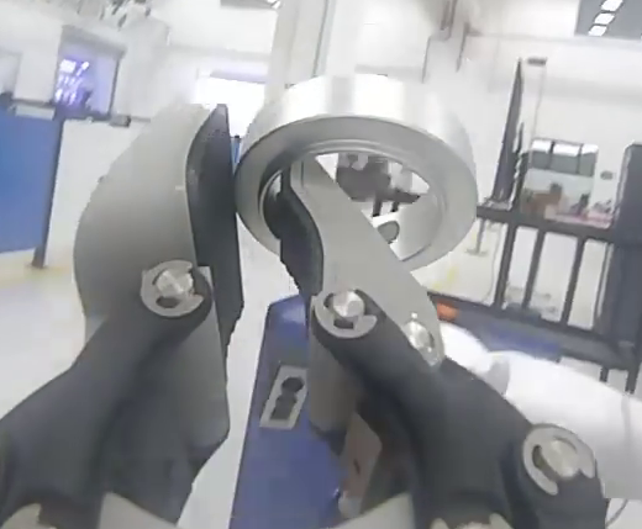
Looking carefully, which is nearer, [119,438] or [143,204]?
[119,438]

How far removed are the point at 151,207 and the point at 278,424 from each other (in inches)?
16.28

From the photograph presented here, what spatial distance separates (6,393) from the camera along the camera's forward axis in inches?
94.80

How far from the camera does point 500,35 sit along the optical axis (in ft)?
21.948

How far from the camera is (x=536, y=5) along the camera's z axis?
648.3 cm

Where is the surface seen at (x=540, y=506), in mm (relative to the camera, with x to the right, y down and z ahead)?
(26, 28, 77)

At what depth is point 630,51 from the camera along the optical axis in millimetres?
6238

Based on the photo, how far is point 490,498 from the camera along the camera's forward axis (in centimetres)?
7.6

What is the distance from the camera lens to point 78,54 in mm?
5658

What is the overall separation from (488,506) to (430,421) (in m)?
0.012

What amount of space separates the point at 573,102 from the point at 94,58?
5.202 m

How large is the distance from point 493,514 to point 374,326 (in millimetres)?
29

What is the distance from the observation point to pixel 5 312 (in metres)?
3.270

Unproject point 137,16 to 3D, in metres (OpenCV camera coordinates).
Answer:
(-1.959, -2.638, 5.869)

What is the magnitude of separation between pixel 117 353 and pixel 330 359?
0.032 m

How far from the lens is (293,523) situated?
1.467 meters

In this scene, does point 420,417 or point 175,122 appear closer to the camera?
point 420,417

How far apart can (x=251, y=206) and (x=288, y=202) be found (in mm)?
12

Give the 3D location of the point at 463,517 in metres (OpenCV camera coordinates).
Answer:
(0.016, 0.028, 0.072)

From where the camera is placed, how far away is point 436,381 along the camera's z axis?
87 mm
